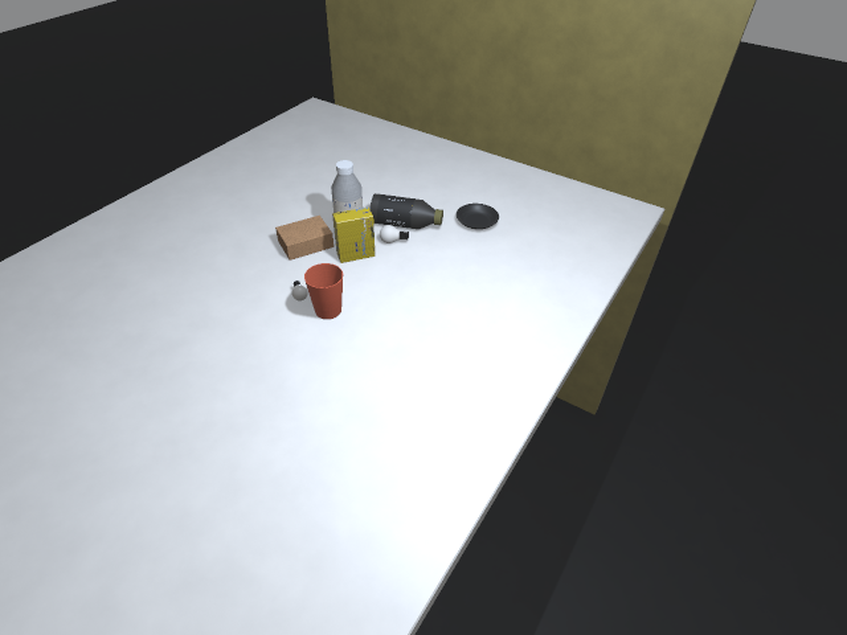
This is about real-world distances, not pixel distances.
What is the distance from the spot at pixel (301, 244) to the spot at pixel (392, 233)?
about 168 mm
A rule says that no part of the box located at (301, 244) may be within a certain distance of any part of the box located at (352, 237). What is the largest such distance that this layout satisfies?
about 20 mm
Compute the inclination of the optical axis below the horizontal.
about 44 degrees
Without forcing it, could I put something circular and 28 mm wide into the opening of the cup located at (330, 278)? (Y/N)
Y
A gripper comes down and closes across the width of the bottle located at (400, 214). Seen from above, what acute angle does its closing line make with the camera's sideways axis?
about 79 degrees
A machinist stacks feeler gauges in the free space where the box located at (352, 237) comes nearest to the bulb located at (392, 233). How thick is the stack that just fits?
about 21 mm
